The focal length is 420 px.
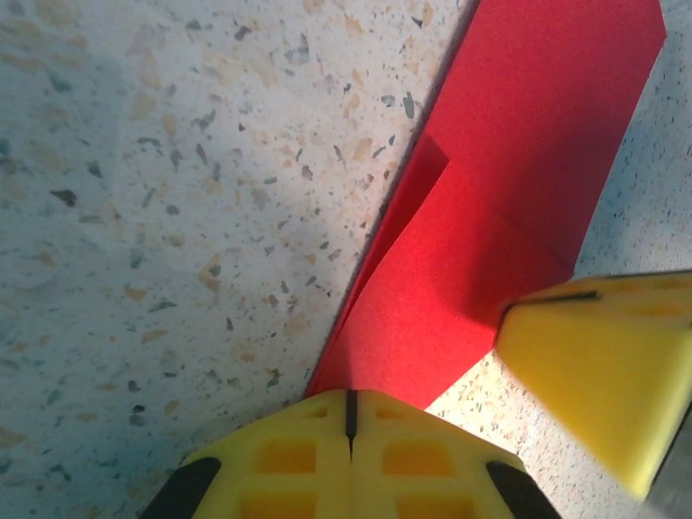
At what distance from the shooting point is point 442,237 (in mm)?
103

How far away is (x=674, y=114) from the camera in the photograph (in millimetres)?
180

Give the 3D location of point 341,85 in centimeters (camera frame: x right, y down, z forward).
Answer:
(-0.1, -3.1, 7.6)

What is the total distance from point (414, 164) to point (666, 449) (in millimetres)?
73

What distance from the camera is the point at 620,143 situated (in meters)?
0.153

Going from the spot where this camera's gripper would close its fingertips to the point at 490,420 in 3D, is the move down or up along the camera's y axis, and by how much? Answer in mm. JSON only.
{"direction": "down", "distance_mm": 20}

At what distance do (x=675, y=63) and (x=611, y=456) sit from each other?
0.548 ft

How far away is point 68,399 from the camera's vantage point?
0.196 feet

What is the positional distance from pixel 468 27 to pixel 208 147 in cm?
6.5

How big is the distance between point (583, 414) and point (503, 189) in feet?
0.192

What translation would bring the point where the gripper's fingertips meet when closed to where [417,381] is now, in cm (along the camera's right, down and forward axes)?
(1.7, -0.3, 1.6)

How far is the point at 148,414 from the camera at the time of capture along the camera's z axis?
6.7 cm

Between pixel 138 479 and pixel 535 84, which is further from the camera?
pixel 535 84

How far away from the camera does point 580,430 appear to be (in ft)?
0.283

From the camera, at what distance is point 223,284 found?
70mm

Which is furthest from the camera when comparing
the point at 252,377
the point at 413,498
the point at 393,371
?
the point at 393,371

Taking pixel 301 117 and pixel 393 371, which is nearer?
pixel 301 117

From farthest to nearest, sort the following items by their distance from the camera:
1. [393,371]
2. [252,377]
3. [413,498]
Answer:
1. [393,371]
2. [252,377]
3. [413,498]

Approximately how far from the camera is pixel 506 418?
0.147m

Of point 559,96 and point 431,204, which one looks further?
point 559,96

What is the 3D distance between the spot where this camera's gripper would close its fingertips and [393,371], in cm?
1.5

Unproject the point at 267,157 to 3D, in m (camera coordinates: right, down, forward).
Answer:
(-0.013, -0.017, 0.070)

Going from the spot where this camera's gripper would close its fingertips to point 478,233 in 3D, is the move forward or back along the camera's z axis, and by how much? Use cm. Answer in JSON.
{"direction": "forward", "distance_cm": 1.9}

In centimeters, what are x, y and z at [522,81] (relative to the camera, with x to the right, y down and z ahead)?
(4.6, -4.6, 10.9)

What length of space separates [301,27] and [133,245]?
0.044 metres

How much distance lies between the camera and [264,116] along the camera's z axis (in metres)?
0.068
